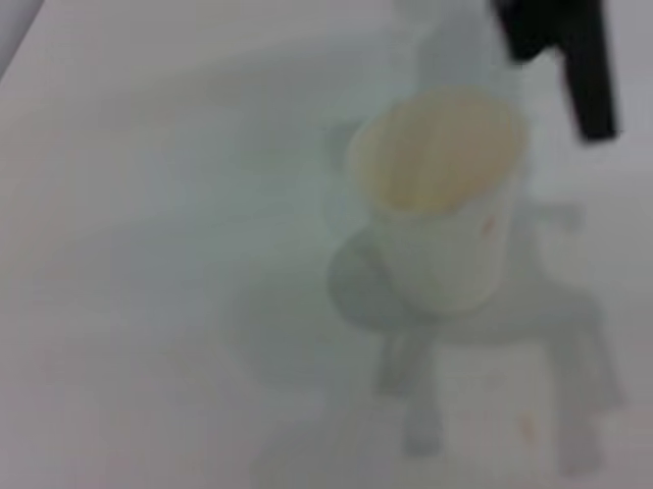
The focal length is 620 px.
Is the white paper cup at x=443, y=254's width under 10 cm? Yes
Can u tell how long the white paper cup at x=443, y=254 is
In cm, please. A rough figure will do. About 10 cm
The white paper cup at x=443, y=254 is how far from the camera? In cm, please. A rough figure will do. About 25 cm
